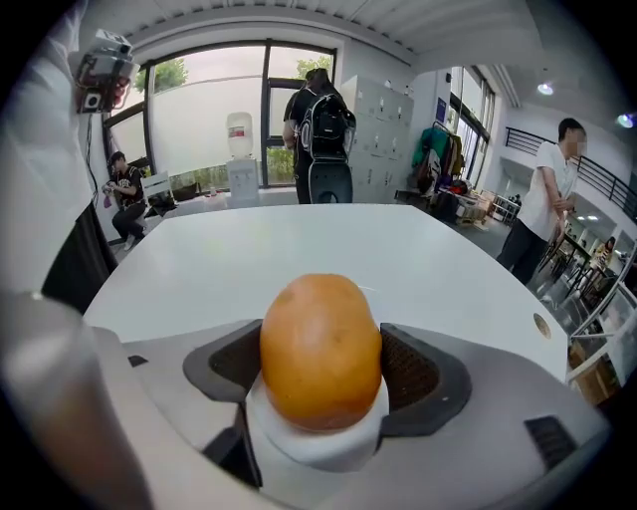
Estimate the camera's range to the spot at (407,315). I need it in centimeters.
roughly 17.4 cm
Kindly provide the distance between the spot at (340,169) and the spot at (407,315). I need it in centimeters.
roughly 101.4 cm
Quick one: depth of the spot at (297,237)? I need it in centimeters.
roughly 31.0 cm
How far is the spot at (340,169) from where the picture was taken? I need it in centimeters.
roughly 95.3 cm
